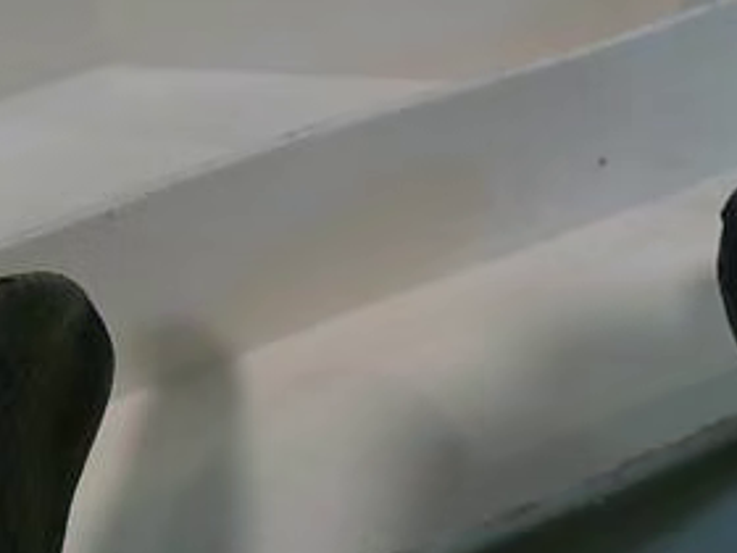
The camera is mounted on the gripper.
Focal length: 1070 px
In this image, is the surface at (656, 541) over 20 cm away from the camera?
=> no
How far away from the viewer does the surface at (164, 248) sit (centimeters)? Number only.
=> 12.9
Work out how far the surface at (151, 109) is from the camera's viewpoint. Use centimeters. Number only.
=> 16.7
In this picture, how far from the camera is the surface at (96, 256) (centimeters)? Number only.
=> 12.7
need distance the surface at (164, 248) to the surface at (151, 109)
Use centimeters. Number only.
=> 4.5
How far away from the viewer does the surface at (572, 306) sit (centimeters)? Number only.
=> 13.6
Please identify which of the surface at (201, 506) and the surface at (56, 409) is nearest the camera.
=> surface at (56, 409)
